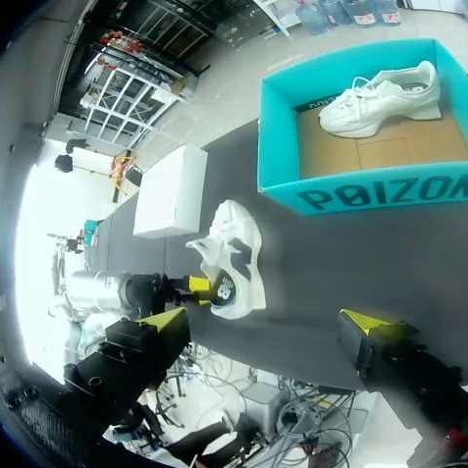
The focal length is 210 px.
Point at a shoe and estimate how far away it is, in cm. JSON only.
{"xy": [230, 250], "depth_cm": 44.4}
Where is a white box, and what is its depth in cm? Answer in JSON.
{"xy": [171, 188], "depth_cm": 60.7}
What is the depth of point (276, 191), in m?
0.312
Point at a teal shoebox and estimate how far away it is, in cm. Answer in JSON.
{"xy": [293, 146], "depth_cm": 43.6}
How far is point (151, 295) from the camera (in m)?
0.355
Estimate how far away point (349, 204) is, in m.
0.345
